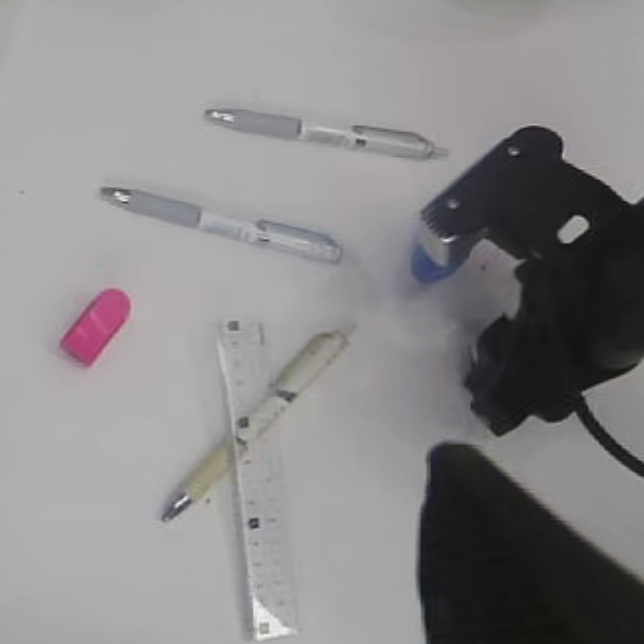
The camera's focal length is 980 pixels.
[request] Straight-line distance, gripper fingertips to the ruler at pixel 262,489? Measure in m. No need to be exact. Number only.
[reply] 0.39
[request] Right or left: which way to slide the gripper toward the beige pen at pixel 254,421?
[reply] right
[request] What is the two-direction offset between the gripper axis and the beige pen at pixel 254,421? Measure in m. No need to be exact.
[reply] 0.03 to the right and 0.19 down
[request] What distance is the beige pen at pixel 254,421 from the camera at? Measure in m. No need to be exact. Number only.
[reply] 0.50
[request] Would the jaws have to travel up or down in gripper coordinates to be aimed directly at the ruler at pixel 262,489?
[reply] down
